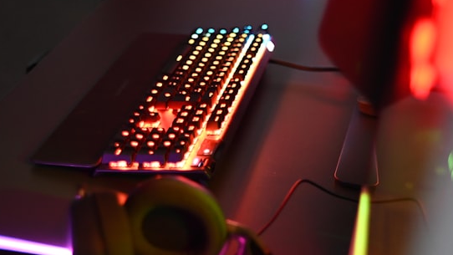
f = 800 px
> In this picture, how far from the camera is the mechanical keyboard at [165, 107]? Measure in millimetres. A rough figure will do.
Maybe 1033 mm.
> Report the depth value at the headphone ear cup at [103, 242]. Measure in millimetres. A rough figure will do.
It's 718 mm away.
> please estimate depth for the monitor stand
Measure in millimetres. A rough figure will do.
1000 mm, roughly.
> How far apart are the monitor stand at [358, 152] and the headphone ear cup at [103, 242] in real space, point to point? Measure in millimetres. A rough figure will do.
They're about 404 mm apart.
